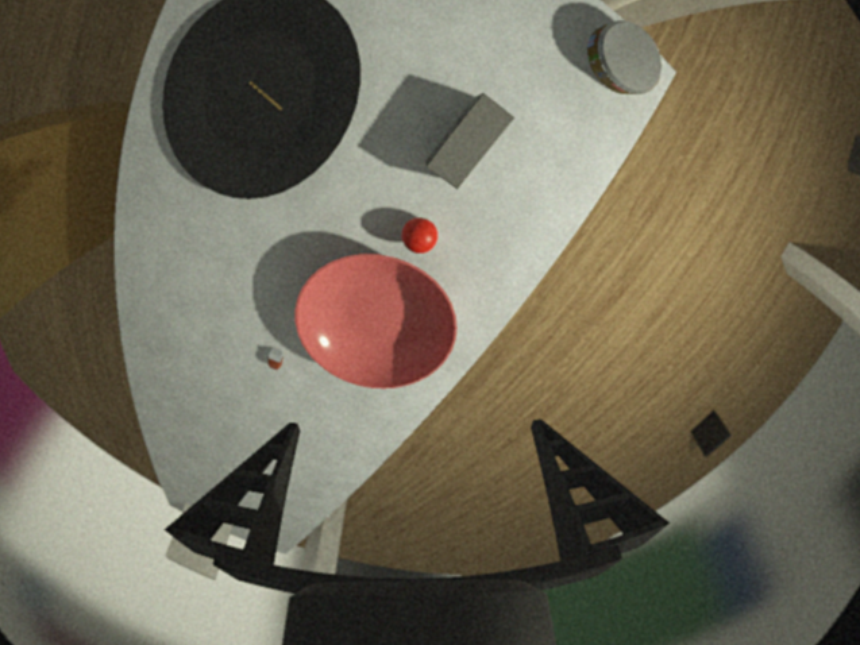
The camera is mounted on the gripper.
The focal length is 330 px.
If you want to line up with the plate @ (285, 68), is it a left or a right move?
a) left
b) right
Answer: a
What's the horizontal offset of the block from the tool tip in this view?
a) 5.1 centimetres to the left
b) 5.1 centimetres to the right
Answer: b
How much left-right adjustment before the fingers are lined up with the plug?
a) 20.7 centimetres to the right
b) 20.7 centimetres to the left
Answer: b
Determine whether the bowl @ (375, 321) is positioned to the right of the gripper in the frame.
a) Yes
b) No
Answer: b
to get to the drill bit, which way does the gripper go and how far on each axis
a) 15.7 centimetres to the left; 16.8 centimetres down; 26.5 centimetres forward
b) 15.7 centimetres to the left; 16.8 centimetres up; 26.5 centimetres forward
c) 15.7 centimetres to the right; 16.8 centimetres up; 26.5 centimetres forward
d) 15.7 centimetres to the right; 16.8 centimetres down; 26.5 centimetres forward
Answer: b
